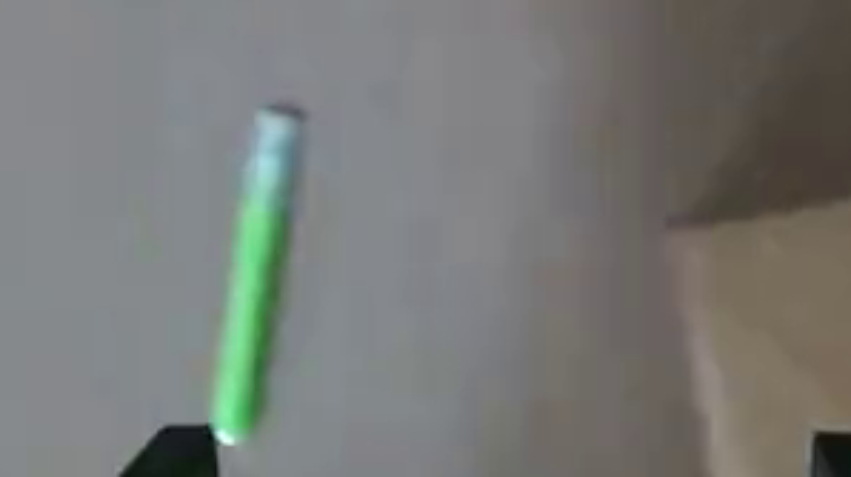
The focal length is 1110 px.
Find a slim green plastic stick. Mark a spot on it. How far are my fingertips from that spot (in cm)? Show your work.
Where the fingertips would meet: at (520, 455), depth ≈ 15.6 cm
Slim green plastic stick: at (261, 238), depth ≈ 41.1 cm
Forward = object depth - fingertip depth = 41.1 - 15.6 = 25.5 cm
Right of the fingertips ≈ -10.9 cm
Down from the fingertips ≈ 0.2 cm
Distance = sqrt(forward^2 + right^2 + down^2) = sqrt(25.5^2 + (-10.9)^2 + 0.2^2) = 27.7 cm
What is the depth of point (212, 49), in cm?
40.1
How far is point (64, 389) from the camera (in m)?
0.419
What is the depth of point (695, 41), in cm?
40.2
